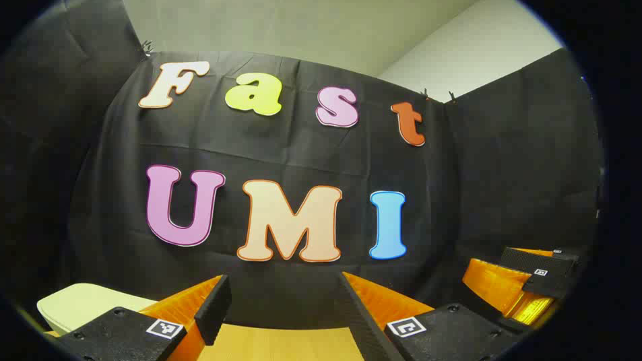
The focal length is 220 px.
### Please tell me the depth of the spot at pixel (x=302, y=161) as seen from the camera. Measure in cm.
about 74 centimeters

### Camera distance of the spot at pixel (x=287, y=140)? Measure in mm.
about 750 millimeters

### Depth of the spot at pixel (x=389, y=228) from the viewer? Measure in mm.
about 741 millimeters

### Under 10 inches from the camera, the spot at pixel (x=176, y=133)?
no

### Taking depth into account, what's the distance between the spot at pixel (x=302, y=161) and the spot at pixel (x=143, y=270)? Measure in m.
about 0.73 meters

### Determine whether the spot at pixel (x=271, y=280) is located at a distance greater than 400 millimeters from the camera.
yes

